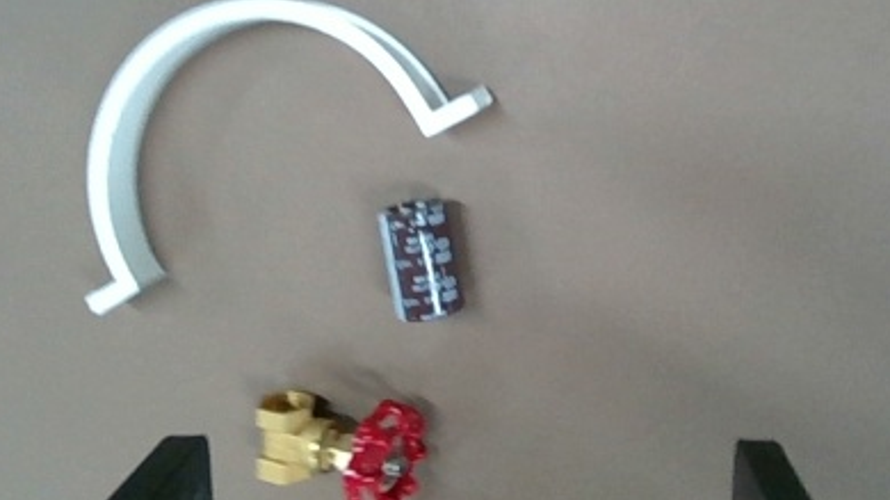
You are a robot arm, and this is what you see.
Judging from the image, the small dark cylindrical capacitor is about 49 millimetres long.
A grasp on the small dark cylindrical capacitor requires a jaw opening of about 29 millimetres.
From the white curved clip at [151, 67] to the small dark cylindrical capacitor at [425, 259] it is 142 millimetres.
